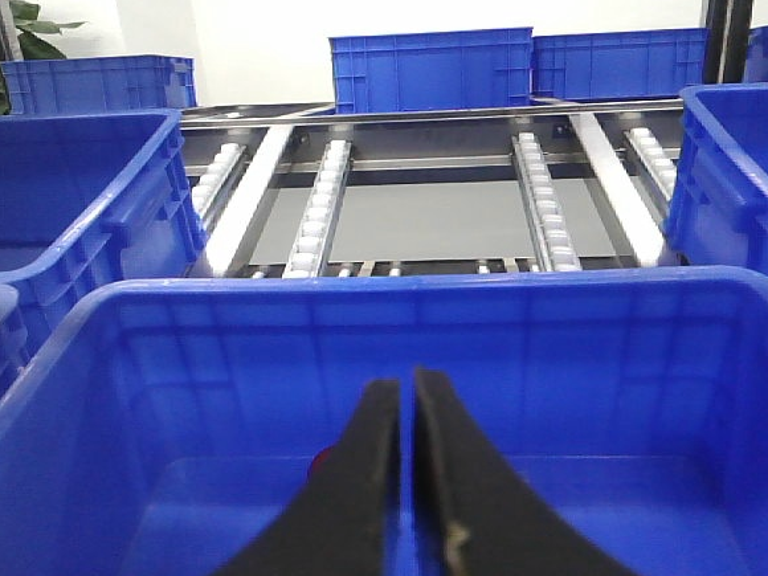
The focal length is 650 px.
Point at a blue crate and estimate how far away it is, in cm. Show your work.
Pixel: (448, 69)
Edges: (334, 76), (528, 66)
Apparent size = sqrt((528 - 334)**2 + (76 - 66)**2) = 194 px
True size ~ 41.7 cm
Depth = focal length * true size / apparent size = 650 * 41.7 / 194 = 139.7 cm
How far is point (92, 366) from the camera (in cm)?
40.5
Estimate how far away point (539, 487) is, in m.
0.46
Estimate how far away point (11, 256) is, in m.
0.78
